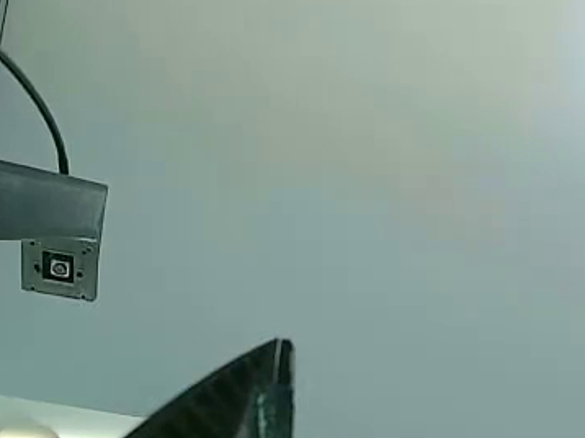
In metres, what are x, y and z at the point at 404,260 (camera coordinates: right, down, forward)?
(0.346, 0.129, 2.261)

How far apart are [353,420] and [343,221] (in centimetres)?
61.4

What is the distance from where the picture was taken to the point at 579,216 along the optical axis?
2272 millimetres

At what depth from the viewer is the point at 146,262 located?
225.8 centimetres

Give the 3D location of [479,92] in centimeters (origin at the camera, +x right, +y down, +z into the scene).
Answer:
(58.6, -39.7, 229.0)

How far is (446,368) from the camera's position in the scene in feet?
7.371

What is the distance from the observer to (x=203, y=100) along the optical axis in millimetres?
2283

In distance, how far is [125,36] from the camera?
2.295 m

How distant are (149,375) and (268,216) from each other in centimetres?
59.8

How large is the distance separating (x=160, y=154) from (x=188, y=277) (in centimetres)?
38.1

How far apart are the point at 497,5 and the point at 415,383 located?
47.58 inches

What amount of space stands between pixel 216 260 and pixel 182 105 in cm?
48.4

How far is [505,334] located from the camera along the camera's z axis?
7.390ft

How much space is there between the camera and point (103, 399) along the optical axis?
2.245 metres

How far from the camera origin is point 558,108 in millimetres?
2290

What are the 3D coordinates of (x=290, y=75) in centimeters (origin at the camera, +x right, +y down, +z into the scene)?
(-0.7, -44.0, 228.9)

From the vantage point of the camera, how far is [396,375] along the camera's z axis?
2.245 meters

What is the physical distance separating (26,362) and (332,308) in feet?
3.039
